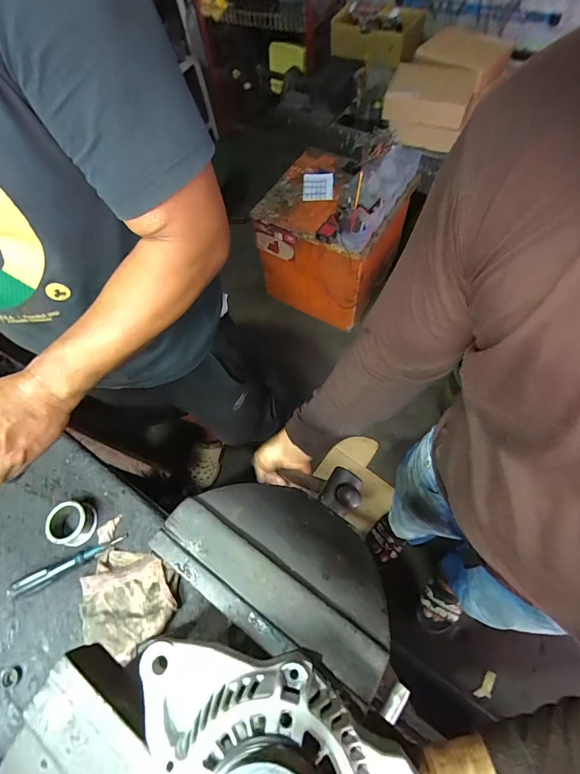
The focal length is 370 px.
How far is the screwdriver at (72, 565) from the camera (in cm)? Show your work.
Edge pixels: (7, 595), (127, 536)
Physical size parallel to the image plane ≈ 19.7 cm
Apparent size = √((127 - 7)² + (595 - 536)²) = 134 px
Distance from the camera = focal length · physical size / apparent size = 370 · 19.7 / 134 = 54.4 cm
